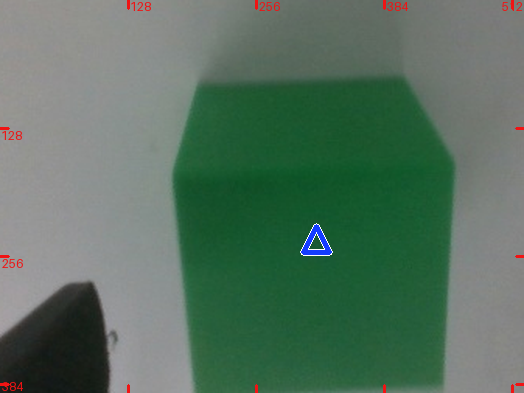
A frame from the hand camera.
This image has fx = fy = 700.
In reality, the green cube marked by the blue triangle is 0.05 meters wide.
